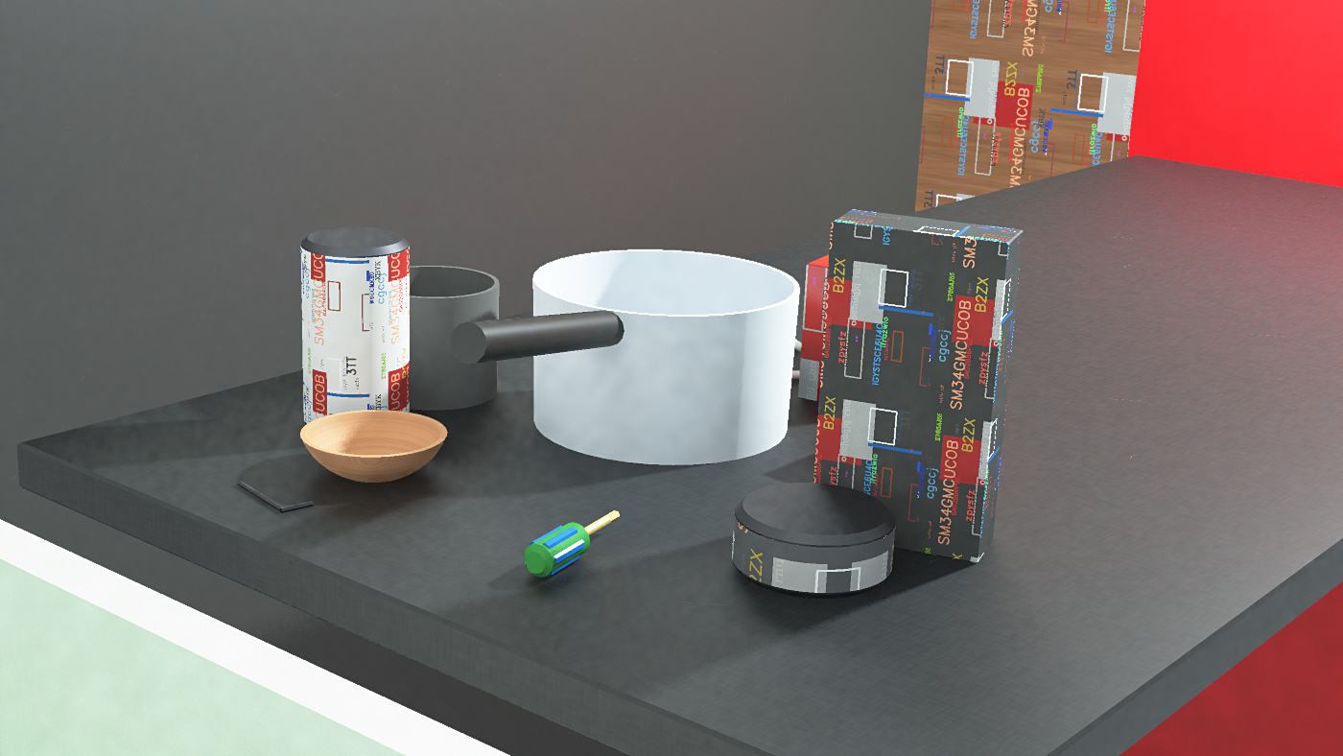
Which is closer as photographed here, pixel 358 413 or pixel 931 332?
pixel 931 332

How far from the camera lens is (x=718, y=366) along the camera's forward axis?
1141 mm

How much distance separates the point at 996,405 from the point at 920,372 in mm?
44

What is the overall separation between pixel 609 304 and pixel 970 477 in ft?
1.160

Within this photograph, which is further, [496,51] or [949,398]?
[496,51]

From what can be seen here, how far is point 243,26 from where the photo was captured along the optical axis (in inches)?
62.83

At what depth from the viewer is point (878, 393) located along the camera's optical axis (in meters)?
1.019

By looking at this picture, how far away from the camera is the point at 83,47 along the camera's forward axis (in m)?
1.481

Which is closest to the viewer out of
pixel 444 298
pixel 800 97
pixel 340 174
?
pixel 444 298

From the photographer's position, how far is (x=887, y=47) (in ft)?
7.814

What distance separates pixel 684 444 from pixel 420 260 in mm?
731

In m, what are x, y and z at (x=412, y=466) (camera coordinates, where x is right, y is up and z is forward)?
(-0.150, -0.051, 1.093)

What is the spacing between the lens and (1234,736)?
7.737 ft

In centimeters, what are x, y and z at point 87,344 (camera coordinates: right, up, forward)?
(-47.7, 2.7, 154.4)

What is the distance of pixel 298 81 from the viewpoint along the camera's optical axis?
1655 millimetres

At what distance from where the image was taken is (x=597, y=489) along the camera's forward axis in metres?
1.108

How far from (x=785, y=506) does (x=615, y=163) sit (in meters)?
1.068
